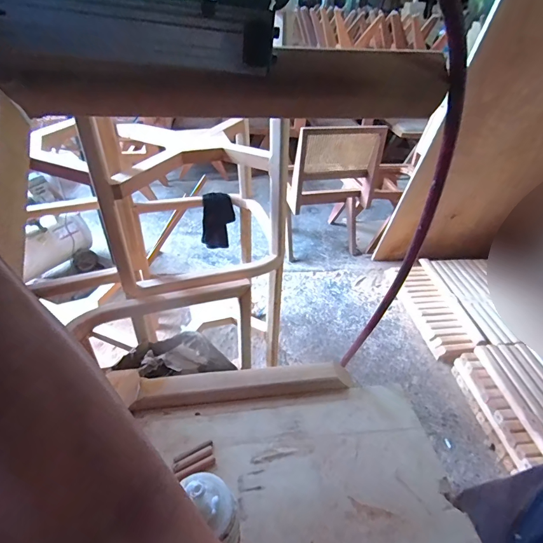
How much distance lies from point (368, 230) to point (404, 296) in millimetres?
663

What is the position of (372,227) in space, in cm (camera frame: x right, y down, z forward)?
(70.0, -30.7, 249.8)

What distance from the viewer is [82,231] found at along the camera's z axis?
1.987 meters

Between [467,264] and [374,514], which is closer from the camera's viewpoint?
[374,514]

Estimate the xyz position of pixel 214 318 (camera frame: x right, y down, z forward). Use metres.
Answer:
(-0.229, 0.190, 1.446)

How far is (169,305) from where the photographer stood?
1042 millimetres

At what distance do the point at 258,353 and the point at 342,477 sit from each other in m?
1.210

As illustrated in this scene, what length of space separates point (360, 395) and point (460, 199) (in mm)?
1688

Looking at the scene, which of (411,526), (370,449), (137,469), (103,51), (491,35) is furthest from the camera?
(491,35)

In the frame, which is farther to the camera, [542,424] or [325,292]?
[325,292]

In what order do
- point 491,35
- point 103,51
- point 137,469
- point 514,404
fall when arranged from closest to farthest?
point 137,469 → point 103,51 → point 491,35 → point 514,404

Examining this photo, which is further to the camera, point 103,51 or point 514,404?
point 514,404

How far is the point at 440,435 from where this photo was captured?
1.410 metres

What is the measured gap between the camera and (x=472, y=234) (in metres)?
2.096

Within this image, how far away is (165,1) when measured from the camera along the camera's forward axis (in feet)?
0.758

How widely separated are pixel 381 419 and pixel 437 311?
140.3 centimetres

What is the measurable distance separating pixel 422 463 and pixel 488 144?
5.288ft

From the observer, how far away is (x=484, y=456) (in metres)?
1.344

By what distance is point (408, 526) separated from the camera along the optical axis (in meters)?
0.459

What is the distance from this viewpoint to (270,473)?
50.6 centimetres

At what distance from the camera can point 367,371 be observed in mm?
1630

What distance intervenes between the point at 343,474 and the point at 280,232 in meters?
0.764

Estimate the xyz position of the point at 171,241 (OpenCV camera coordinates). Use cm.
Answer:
(-65.0, -19.3, 235.1)
